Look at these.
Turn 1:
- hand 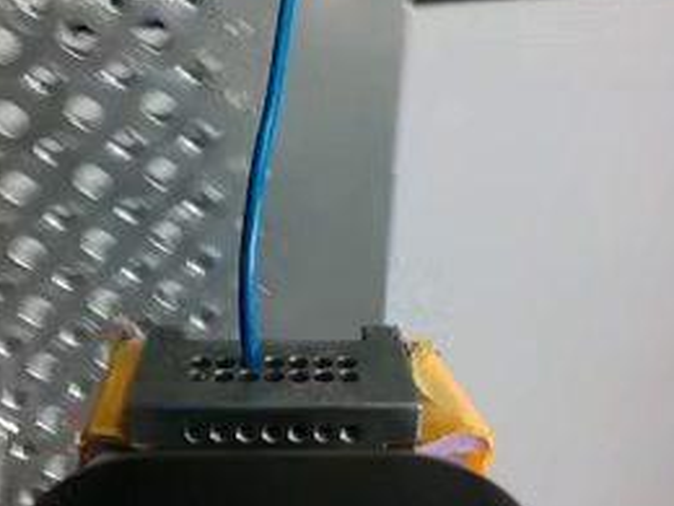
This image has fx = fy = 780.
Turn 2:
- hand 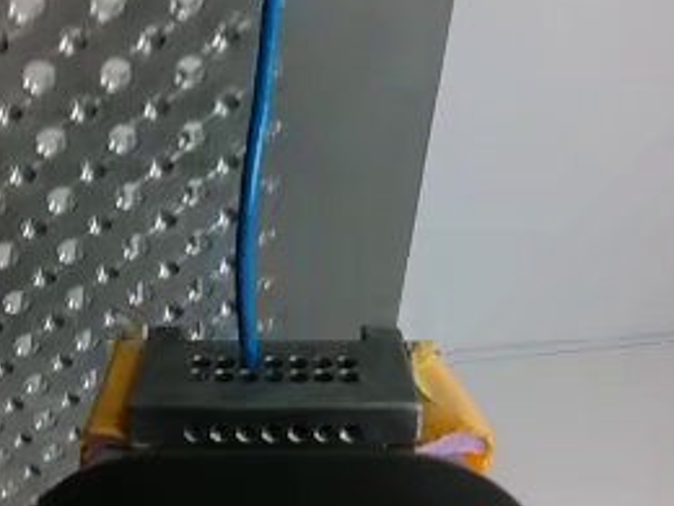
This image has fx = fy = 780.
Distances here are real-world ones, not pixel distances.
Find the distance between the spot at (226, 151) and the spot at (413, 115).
5.7 cm
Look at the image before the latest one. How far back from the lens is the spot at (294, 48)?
21.8 cm
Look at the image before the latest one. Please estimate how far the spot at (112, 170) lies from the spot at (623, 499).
131.2 cm
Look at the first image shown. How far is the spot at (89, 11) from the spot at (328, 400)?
13.9 cm
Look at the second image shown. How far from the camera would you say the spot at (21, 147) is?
21.4 cm
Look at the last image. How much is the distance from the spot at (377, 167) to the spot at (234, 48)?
6.0 cm
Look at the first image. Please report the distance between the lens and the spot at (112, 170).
21.6 cm
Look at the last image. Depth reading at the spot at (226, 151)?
22.9 cm
